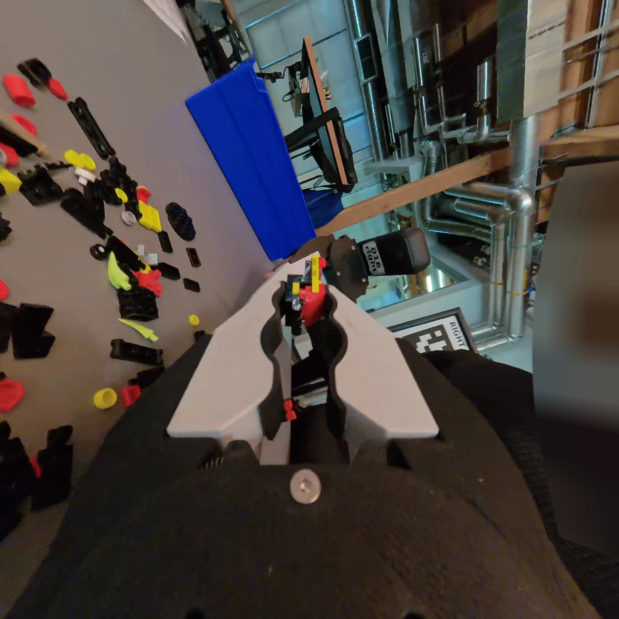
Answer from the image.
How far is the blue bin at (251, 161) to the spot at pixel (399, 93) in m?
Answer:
5.34
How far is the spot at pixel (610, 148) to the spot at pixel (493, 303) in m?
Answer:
1.50
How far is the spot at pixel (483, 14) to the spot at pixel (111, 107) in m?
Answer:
4.27
